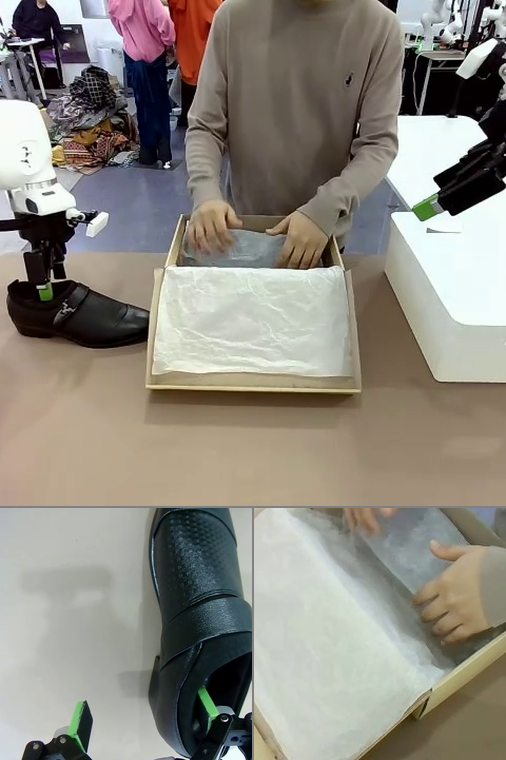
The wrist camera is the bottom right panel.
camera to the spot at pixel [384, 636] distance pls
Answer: 40.4 cm
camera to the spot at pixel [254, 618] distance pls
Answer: 48.6 cm
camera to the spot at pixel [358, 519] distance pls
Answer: 49.3 cm
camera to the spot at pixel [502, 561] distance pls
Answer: 41.0 cm
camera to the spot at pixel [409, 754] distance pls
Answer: 46.4 cm
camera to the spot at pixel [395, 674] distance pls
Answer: 39.3 cm
